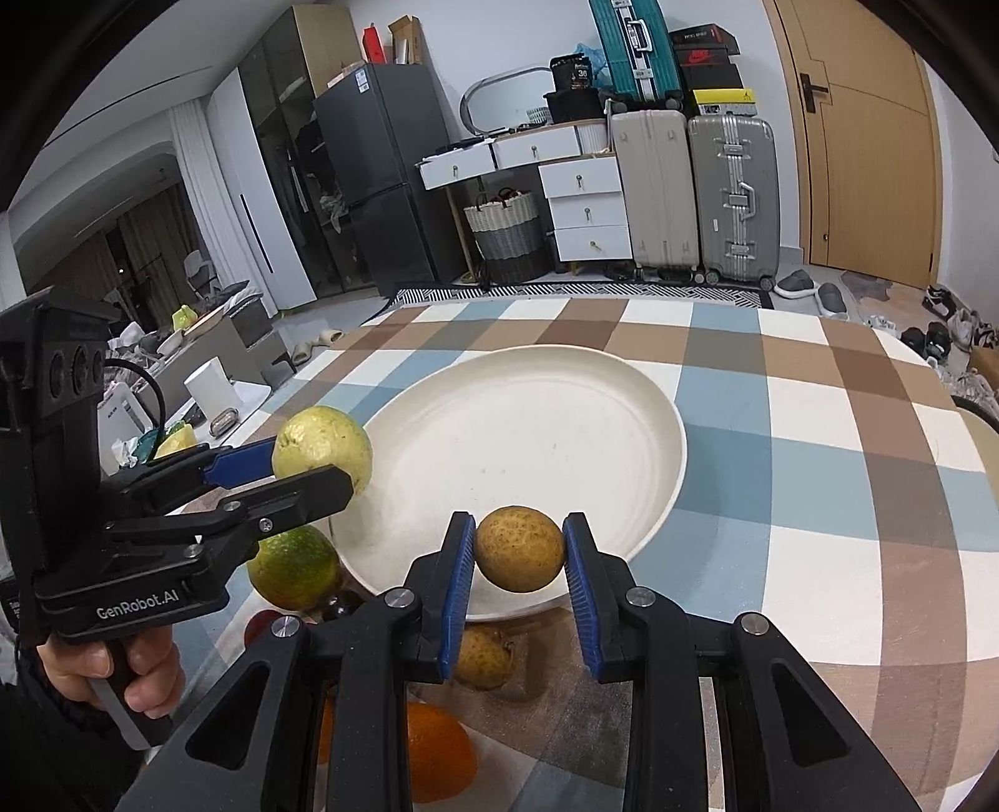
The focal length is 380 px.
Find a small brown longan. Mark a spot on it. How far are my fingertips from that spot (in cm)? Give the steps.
Where the fingertips would meet: pixel (520, 537), depth: about 12.9 cm
Small brown longan: pixel (519, 548), depth: about 9.9 cm
Ahead = object depth - fingertip depth = 9.9 - 12.9 = -3.0 cm
Right of the fingertips: about 0.0 cm
Down from the fingertips: about -0.5 cm
Total distance = sqrt(ahead^2 + right^2 + down^2) = sqrt((-3.0)^2 + 0.0^2 + (-0.5)^2) = 3.0 cm
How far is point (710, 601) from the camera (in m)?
0.13
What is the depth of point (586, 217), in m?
1.43
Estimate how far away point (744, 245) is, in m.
1.15
